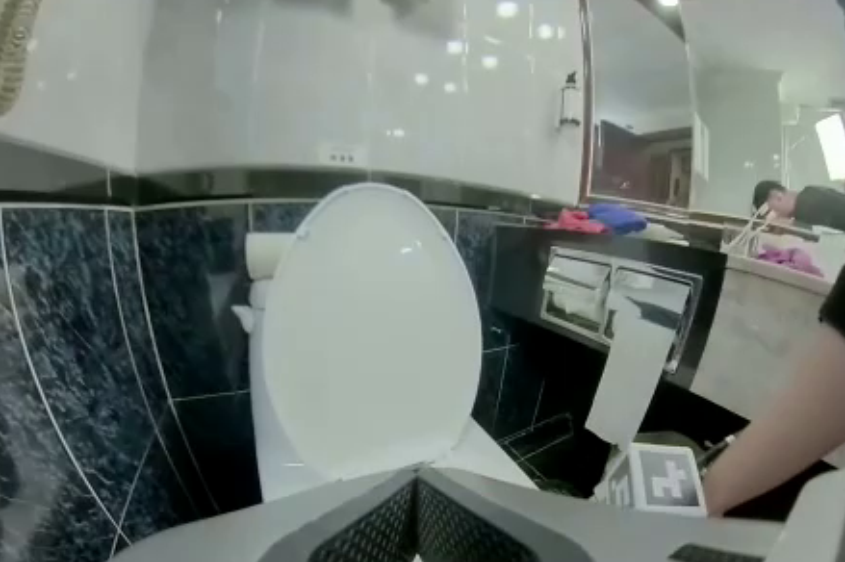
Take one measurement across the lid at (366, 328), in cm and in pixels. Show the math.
True size ~ 33.7 cm
Edge pixels: (262, 349), (476, 307)
Size in the image = sqrt((476 - 262)**2 + (349 - 307)**2) = 218 px
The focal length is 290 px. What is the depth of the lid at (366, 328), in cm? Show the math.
Distance = focal length * true size / size in the image = 290 * 33.7 / 218 = 44.8 cm
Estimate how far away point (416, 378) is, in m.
0.461
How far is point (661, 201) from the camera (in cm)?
74.8
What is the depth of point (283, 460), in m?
0.448
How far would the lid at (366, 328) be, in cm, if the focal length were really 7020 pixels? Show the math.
Distance = focal length * true size / size in the image = 7020 * 33.7 / 218 = 1085.2 cm
